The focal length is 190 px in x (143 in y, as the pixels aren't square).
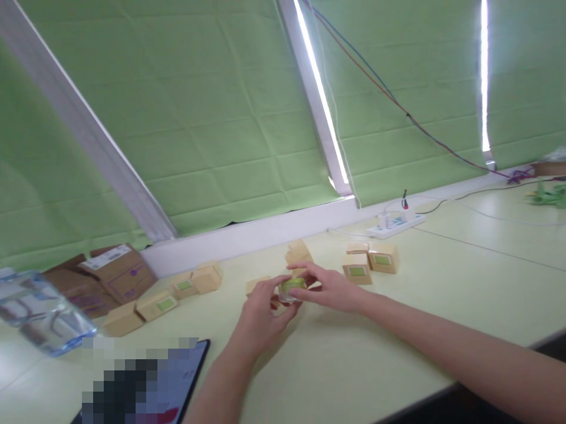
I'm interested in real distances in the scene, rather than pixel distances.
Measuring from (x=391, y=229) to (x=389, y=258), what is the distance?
245 millimetres

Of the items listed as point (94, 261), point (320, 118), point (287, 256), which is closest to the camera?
point (287, 256)

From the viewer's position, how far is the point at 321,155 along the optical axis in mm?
809

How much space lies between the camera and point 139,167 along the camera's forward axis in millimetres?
793

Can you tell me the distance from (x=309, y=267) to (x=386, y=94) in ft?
2.944

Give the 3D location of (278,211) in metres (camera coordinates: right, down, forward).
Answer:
(-0.013, -0.002, 0.856)

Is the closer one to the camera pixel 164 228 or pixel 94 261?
pixel 94 261

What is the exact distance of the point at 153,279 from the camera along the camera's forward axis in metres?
0.743

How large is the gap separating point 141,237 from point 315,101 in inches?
38.57

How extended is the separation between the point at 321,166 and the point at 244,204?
39.3 cm

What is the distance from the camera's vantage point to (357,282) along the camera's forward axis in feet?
1.284

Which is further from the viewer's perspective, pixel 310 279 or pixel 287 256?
pixel 287 256

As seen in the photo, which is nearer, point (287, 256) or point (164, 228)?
point (287, 256)

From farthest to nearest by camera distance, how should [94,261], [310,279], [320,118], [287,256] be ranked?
[320,118] → [94,261] → [287,256] → [310,279]

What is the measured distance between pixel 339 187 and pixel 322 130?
0.308 m

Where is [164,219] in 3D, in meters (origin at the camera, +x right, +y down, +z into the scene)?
(-0.456, 0.038, 0.807)

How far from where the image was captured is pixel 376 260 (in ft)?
1.338

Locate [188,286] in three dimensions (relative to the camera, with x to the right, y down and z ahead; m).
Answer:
(-0.252, 0.271, 0.549)

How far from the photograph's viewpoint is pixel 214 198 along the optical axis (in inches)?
33.21

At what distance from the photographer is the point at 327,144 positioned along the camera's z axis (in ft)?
2.567

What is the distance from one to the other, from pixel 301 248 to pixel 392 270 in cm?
22.0

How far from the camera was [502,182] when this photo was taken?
2.640ft

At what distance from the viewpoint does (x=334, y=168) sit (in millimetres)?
813
